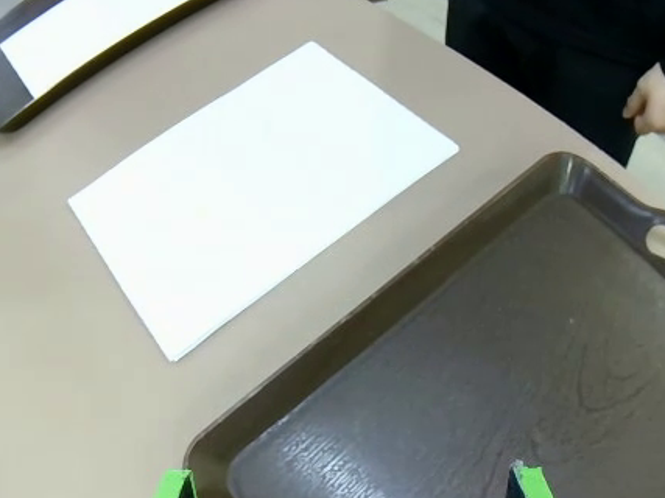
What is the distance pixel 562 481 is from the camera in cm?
31.7

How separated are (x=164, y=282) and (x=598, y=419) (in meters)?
0.357

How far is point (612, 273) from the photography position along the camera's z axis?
15.25 inches

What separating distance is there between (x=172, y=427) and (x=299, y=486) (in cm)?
11.1

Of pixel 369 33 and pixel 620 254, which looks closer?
pixel 620 254

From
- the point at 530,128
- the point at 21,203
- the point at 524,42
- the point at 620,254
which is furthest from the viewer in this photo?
the point at 524,42

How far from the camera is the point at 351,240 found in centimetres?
44.9

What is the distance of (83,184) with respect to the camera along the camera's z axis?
55.6 centimetres

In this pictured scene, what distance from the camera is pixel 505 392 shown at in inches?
14.10

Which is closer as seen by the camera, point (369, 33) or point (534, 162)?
point (534, 162)

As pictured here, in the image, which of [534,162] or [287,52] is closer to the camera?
[534,162]

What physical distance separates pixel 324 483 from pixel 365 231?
19.8cm

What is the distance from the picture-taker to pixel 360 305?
380 millimetres

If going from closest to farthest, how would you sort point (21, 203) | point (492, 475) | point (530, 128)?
point (492, 475) → point (530, 128) → point (21, 203)

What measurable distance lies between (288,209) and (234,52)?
248mm

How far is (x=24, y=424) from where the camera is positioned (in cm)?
42.9

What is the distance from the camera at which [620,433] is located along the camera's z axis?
323mm

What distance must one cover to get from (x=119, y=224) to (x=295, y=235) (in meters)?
0.182

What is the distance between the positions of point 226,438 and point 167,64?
0.448 m

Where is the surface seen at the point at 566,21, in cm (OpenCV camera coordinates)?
(27.5, -27.8, 60.5)

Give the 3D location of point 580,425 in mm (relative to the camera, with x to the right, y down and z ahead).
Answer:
(162, 112, 333)

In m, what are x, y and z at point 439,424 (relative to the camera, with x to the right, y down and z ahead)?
(0.071, 0.114, 0.356)

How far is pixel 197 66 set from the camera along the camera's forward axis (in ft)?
2.029
